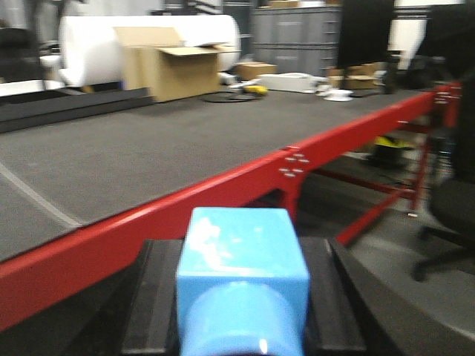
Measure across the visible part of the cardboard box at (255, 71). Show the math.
Actual span ~ 25.0 cm
Edge pixels: (234, 71), (275, 71)
Span in the image = 275 - 234 = 41 px
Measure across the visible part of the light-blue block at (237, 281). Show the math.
Actual span ~ 3.1 cm
Edge pixels: (177, 281), (309, 281)
Span in the image = 309 - 177 = 132 px
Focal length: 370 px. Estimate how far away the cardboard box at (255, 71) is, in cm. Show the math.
Distance = focal length * actual span / span in the image = 370 * 25.0 / 41 = 225.6 cm
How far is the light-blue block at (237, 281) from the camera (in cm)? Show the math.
Distance = focal length * actual span / span in the image = 370 * 3.1 / 132 = 8.7 cm
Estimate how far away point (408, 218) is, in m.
2.227
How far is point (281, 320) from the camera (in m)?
0.081
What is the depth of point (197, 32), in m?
2.046
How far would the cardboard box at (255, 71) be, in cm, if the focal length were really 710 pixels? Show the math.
Distance = focal length * actual span / span in the image = 710 * 25.0 / 41 = 432.9 cm
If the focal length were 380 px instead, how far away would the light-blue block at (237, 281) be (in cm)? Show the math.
Distance = focal length * actual span / span in the image = 380 * 3.1 / 132 = 8.9 cm
